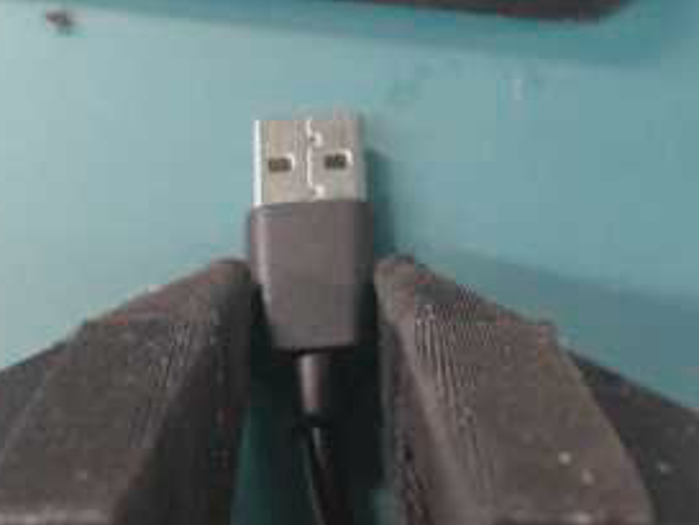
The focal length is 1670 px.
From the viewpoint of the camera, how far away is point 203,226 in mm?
174

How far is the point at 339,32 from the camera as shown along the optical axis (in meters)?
0.189

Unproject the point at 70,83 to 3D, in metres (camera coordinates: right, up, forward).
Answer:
(-0.031, 0.020, 0.184)

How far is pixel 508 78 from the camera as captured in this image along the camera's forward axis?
0.187m

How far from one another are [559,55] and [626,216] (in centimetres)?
2.3

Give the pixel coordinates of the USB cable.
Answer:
(311, 218)

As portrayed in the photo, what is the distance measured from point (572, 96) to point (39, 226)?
2.39 inches

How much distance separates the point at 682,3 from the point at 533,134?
28 millimetres

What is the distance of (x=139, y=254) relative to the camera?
17.2 cm

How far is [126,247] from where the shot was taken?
17.2 centimetres

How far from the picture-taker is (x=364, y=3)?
0.192 metres

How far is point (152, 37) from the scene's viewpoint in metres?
0.188

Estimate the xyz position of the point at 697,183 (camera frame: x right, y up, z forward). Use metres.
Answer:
(0.038, 0.009, 0.183)

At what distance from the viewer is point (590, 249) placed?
0.176 metres
